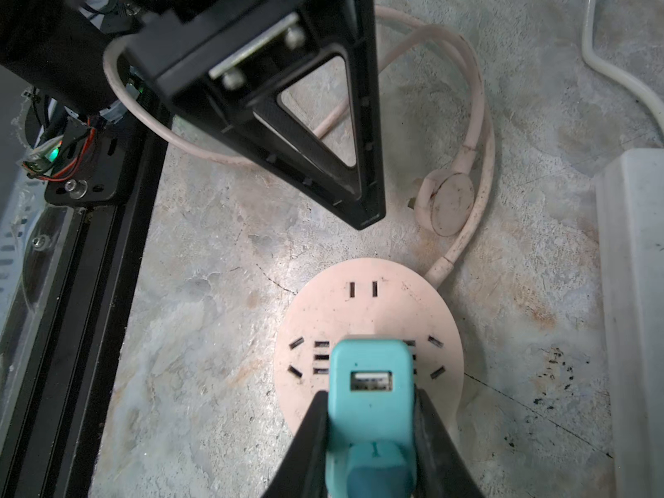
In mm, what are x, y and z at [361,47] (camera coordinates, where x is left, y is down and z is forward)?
(-9, -55, 80)

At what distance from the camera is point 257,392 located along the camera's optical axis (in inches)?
7.33

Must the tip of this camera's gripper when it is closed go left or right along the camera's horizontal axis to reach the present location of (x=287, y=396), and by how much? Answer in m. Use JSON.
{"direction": "left", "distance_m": 0.034}

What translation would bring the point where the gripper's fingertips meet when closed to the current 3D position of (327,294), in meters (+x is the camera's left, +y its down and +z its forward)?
(0.013, -0.026, 0.065)

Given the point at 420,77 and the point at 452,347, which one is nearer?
the point at 452,347

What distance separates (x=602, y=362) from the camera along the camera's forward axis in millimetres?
136

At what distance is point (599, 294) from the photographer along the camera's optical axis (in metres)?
0.144

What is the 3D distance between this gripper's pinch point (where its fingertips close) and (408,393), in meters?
0.021

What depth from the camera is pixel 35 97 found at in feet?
0.987

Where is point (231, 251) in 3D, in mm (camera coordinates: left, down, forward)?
(72, 1, 217)

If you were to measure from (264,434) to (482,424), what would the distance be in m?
0.128

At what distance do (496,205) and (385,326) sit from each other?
0.106 m

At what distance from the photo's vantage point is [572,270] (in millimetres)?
151

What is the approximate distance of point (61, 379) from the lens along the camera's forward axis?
22.5 centimetres

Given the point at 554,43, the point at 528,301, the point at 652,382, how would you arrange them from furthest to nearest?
1. the point at 554,43
2. the point at 528,301
3. the point at 652,382

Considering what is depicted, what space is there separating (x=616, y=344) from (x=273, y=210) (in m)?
0.221

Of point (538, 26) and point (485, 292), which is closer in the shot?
point (485, 292)

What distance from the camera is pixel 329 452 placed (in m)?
0.080

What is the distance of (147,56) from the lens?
0.078 m

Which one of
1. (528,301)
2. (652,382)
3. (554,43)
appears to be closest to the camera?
(652,382)

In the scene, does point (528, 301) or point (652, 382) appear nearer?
point (652, 382)

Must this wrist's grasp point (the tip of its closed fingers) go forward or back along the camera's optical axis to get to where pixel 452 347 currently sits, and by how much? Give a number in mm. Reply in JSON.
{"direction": "forward", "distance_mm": 41}

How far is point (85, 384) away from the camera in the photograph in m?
0.219

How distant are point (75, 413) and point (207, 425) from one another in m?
0.096

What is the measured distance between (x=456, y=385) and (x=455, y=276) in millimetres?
62

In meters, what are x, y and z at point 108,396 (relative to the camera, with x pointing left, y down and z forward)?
(0.151, 0.095, 0.217)

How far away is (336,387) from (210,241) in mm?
173
